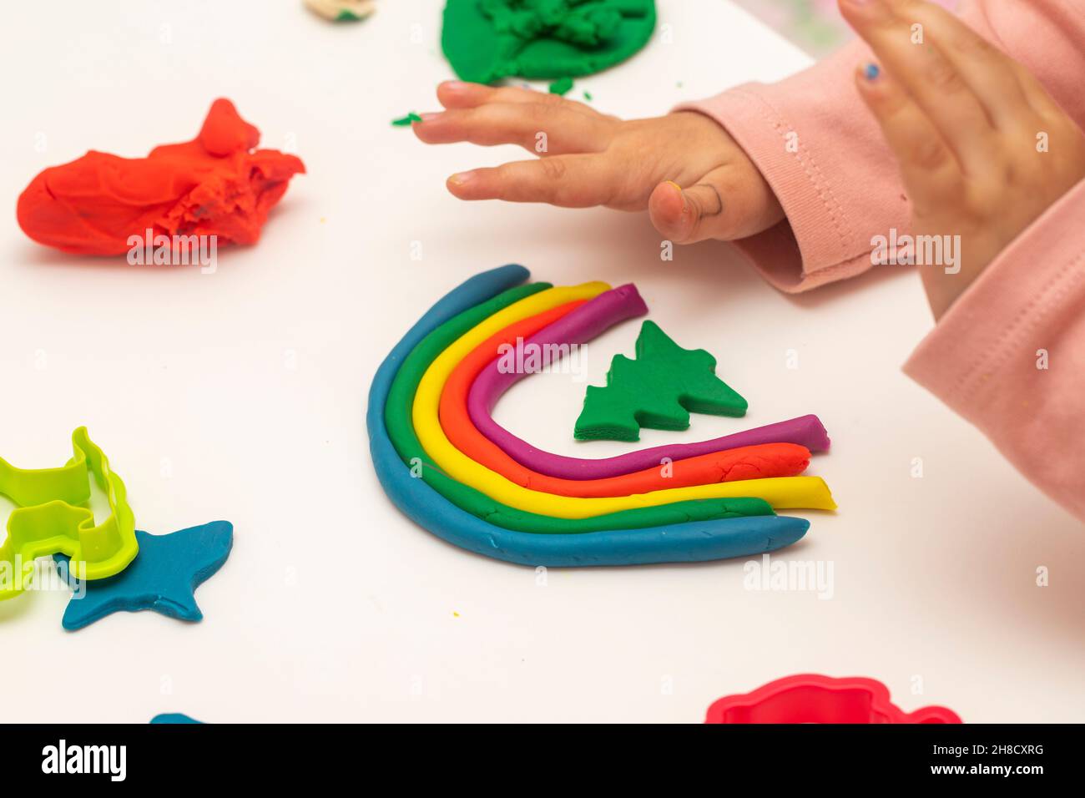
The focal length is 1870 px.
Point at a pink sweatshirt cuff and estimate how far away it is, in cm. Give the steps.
Position in the image: (814, 172)
Edge pixels: (794, 76), (838, 278)
Apparent span = sqrt((838 - 794)**2 + (278 - 76)**2) = 207 px
Real span ~ 6.5 cm
Distance from the camera = focal length * real span / apparent span = 1870 * 6.5 / 207 = 58.7 cm
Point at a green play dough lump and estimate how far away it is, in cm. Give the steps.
Position in the image: (655, 391)
Edge pixels: (577, 419), (714, 374)
Apparent span = sqrt((714 - 577)**2 + (419 - 374)**2) = 144 px
Real span ~ 4.1 cm
Distance from the camera = focal length * real span / apparent span = 1870 * 4.1 / 144 = 53.2 cm
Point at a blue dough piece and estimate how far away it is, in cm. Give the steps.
Position in the image: (528, 542)
Edge pixels: (369, 396), (776, 548)
Apparent span = sqrt((776 - 369)**2 + (548 - 396)**2) = 434 px
Real span ~ 11.4 cm
Distance from the camera = focal length * real span / apparent span = 1870 * 11.4 / 434 = 49.1 cm
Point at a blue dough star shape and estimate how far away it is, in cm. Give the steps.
Position in the image: (155, 576)
Edge pixels: (64, 621), (231, 538)
Apparent span = sqrt((231 - 64)**2 + (621 - 538)**2) = 186 px
Real span ~ 4.8 cm
Distance from the camera = focal length * real span / apparent span = 1870 * 4.8 / 186 = 48.3 cm
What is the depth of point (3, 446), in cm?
52.8
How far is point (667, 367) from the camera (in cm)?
54.5
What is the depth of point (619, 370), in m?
0.545
